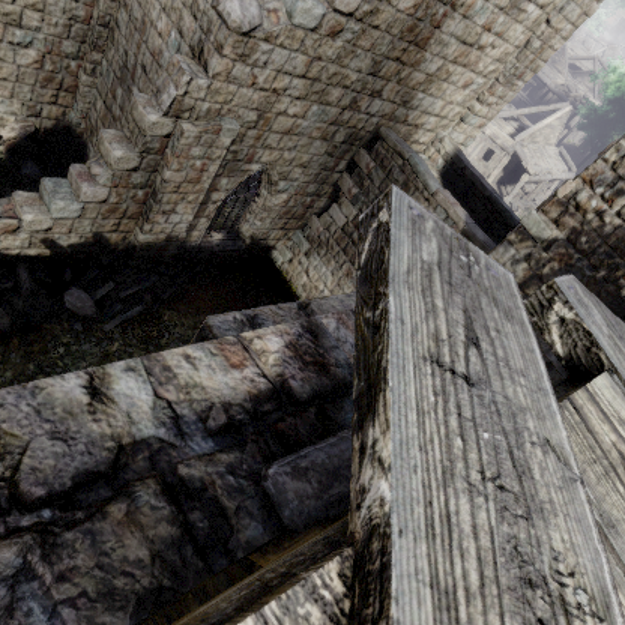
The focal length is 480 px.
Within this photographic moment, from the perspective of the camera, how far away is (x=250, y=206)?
593 inches

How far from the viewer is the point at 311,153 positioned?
1369 cm

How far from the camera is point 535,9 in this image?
1367 cm

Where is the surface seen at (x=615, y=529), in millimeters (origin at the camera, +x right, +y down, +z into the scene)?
(799, 584, 1320)

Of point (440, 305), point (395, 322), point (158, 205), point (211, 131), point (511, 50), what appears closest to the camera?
point (395, 322)

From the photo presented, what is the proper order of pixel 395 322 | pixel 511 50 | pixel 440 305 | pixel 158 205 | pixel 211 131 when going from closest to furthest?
pixel 395 322 < pixel 440 305 < pixel 211 131 < pixel 158 205 < pixel 511 50

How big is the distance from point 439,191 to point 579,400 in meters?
12.0

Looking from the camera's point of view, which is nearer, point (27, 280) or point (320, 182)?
point (27, 280)

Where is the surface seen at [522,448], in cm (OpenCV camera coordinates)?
(47, 32, 113)

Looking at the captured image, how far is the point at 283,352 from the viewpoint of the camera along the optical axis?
1.96m

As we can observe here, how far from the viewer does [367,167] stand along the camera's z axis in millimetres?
14147

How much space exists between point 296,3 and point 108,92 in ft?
20.2

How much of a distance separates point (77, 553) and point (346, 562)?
0.72 m

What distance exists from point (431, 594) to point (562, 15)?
660 inches

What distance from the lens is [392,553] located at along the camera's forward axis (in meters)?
0.78

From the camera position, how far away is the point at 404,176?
13.5m

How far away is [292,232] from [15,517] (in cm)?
1560

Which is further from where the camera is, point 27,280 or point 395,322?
point 27,280

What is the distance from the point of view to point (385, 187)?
1394 cm

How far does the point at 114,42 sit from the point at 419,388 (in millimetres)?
14492

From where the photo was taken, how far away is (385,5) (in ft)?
35.7

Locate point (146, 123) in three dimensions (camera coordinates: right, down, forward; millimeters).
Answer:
(-3431, -3811, 9862)

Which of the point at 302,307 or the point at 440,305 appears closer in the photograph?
the point at 440,305
